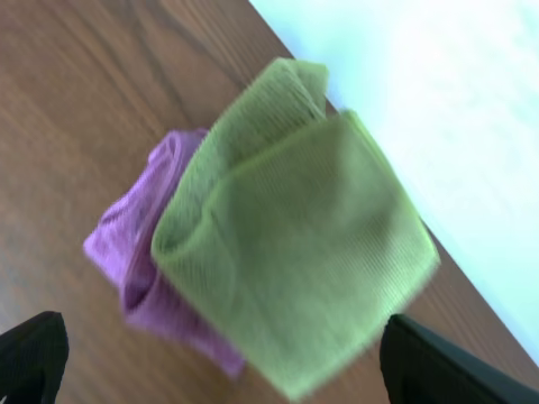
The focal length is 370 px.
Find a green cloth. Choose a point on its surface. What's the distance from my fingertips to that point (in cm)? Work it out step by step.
Where the fingertips would meet: pixel (217, 331), depth ≈ 9.5 cm
Green cloth: pixel (293, 251), depth ≈ 20.4 cm
Ahead = object depth − fingertip depth = 20.4 − 9.5 = 10.9 cm
Right of the fingertips ≈ 4.2 cm
Down from the fingertips ≈ -0.6 cm
Total distance = √(ahead² + right² + down²) = √(10.9² + 4.2² + (-0.6)²) = 11.7 cm
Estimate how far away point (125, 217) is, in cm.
22.9
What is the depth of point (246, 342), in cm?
19.8
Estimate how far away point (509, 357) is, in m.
0.426
